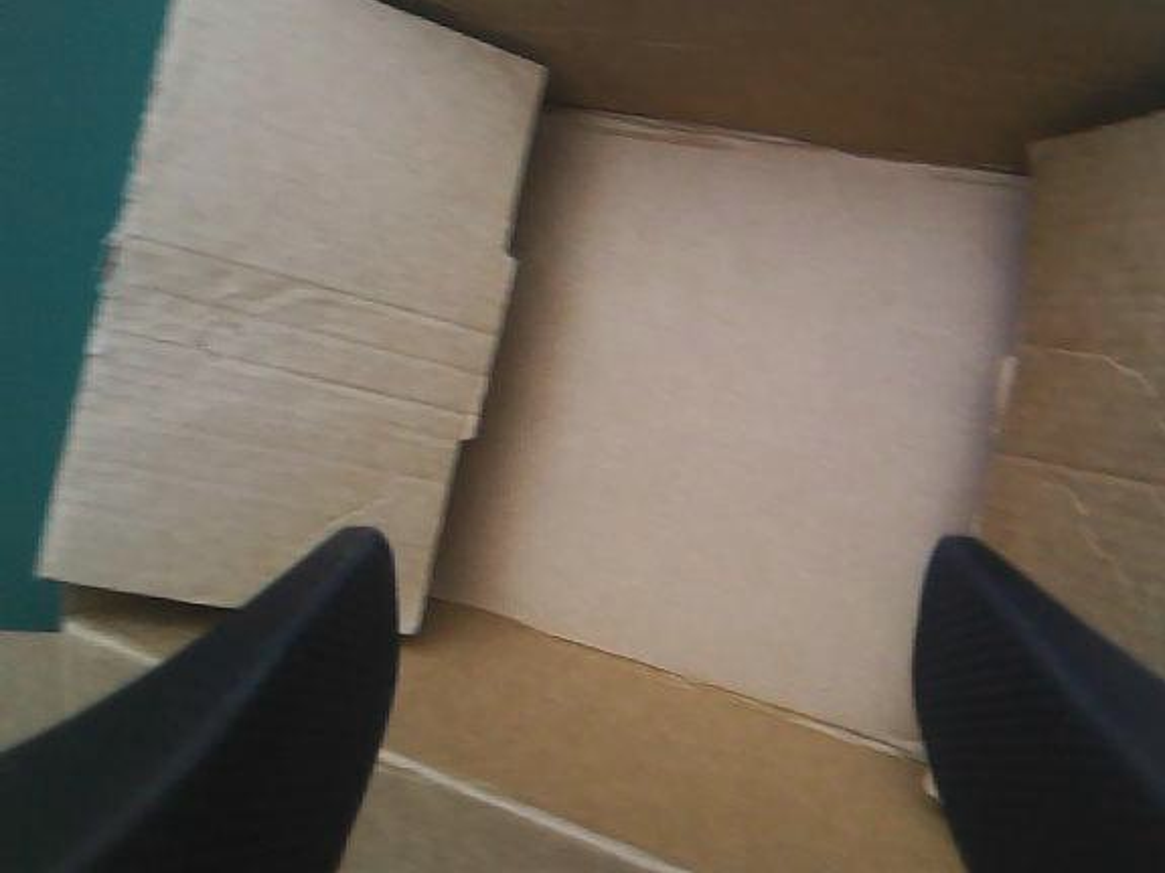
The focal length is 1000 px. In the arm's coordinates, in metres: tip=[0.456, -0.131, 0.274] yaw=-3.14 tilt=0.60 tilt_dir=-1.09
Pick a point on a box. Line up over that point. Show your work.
Box: at (736, 402)
Where the gripper would land: (840, 550)
Error right in the image ≈ -0.033 m
Error up in the image ≈ 0.046 m
Image right, in the arm's axes = (cos(yaw), sin(yaw)) = (cos(-3.14), sin(-3.14)) = (-1.000, -0.002)
Image up, in the arm's axes = (-sin(yaw), cos(yaw)) = (0.002, -1.000)
Move = error right × image right + error up × image up = -0.033 × (-1.000, -0.002) + 0.046 × (0.002, -1.000) = (0.033, -0.046) m
Target = tip + move = (0.456, -0.131) + (0.033, -0.046) = (0.489, -0.177) m
Distance to move = √(0.033² + (-0.046)²) = 0.057 m
Lined up to begin with (within 0.02 m)? 0.057 ≥ 0.02, so no
